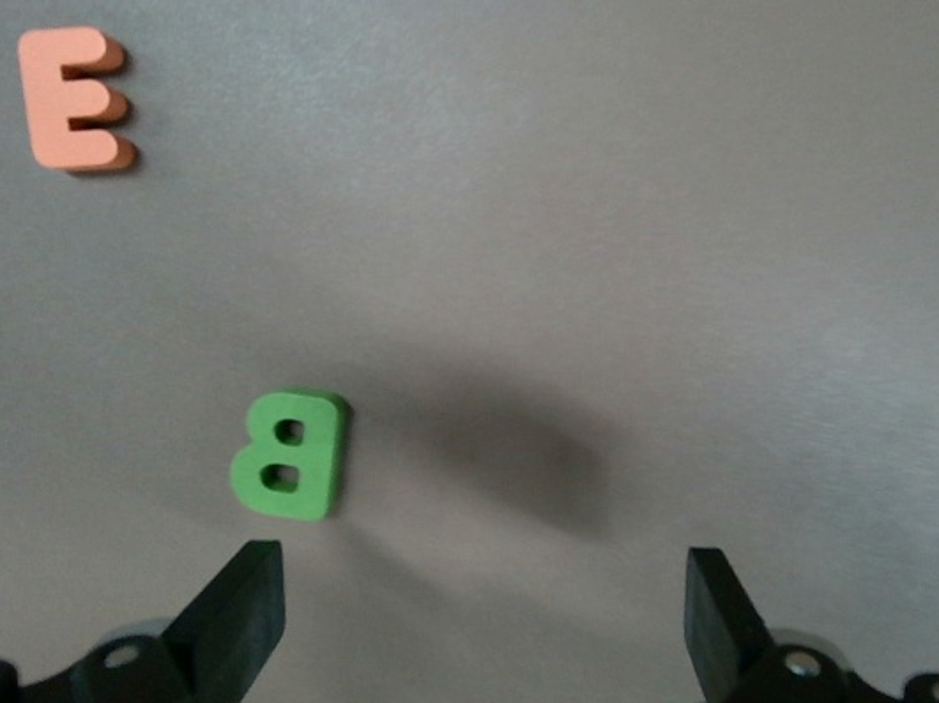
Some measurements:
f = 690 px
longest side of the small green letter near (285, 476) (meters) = 0.032
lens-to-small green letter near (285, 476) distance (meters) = 0.175
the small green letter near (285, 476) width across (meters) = 0.023
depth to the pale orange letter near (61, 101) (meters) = 0.160
